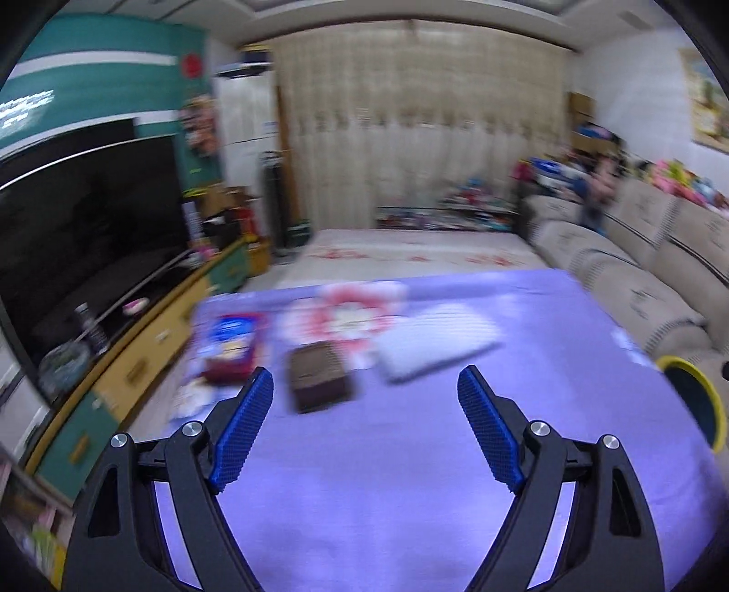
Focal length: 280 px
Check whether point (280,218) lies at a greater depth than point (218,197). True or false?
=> true
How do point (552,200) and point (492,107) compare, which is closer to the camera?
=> point (552,200)
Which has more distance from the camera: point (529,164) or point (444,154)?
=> point (444,154)
